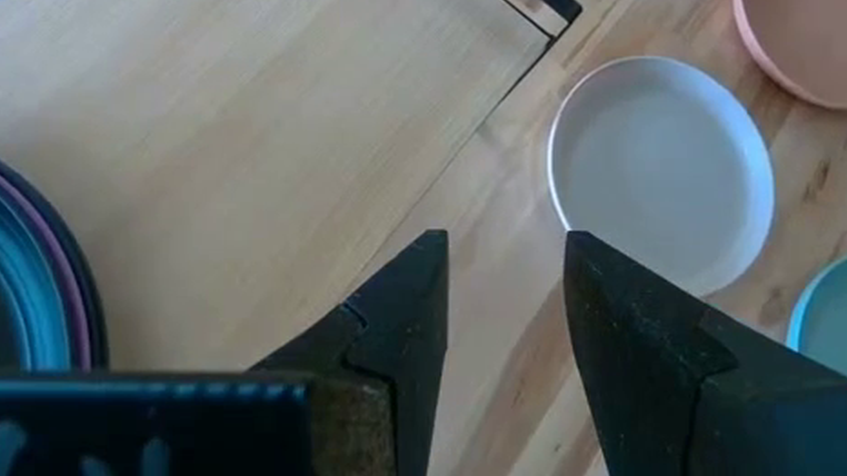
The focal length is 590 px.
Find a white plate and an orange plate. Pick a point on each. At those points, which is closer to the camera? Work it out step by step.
White plate: pixel (660, 162), depth ≈ 46.7 cm
Orange plate: pixel (826, 20), depth ≈ 54.7 cm
Comparison: 46.7 < 54.7
Answer: white plate
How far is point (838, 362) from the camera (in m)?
0.45
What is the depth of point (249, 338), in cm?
23.4
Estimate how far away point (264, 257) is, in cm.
24.5
